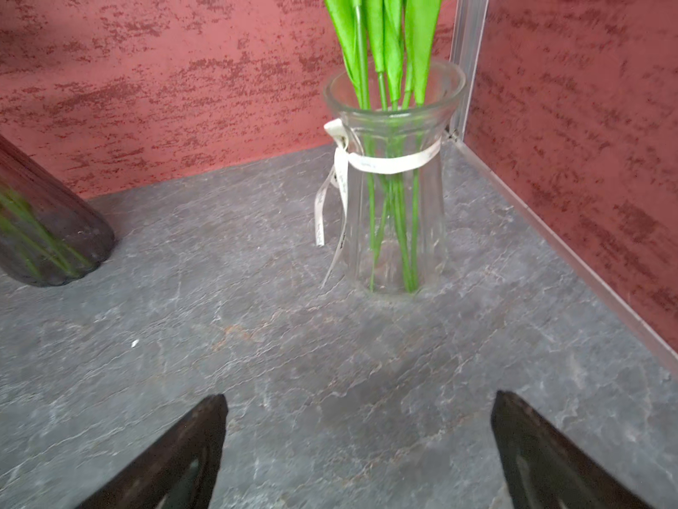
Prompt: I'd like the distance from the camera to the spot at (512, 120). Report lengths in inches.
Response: 15.9 in

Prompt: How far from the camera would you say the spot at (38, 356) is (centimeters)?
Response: 30.1 cm

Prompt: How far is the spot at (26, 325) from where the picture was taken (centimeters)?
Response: 32.7 cm

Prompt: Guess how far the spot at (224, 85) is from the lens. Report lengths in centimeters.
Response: 43.0 cm

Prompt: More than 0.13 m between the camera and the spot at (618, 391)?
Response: yes

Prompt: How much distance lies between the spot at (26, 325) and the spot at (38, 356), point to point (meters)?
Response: 0.051 m

